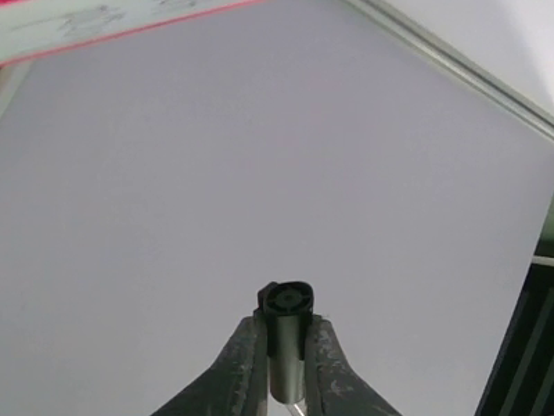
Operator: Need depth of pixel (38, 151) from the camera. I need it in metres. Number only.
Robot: 0.834
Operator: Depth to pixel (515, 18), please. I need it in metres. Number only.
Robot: 0.861
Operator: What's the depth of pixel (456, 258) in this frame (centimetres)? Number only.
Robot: 106.2
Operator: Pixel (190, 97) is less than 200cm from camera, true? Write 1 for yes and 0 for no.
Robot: 1
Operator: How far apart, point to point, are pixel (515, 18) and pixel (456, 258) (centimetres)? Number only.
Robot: 41.3
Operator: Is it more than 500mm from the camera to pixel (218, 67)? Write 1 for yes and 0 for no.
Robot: 1
